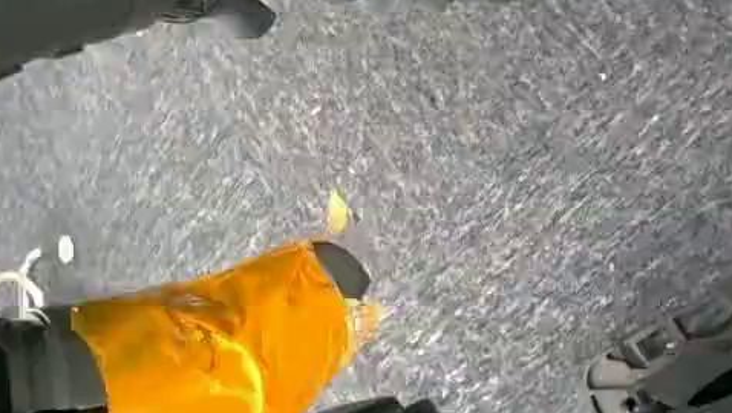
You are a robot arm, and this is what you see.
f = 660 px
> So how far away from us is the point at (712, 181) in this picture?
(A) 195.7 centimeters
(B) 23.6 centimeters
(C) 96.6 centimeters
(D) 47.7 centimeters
(D) 47.7 centimeters
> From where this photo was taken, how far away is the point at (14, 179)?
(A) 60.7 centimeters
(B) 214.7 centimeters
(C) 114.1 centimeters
(C) 114.1 centimeters
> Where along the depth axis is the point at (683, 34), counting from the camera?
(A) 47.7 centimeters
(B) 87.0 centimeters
(A) 47.7 centimeters
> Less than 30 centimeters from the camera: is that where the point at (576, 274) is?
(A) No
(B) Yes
(A) No
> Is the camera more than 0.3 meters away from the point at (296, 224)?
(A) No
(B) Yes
(B) Yes
